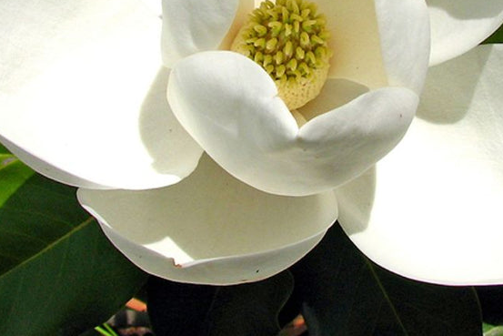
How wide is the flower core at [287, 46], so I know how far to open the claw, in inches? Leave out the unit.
1.0
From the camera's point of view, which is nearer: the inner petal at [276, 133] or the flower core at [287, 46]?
inner petal
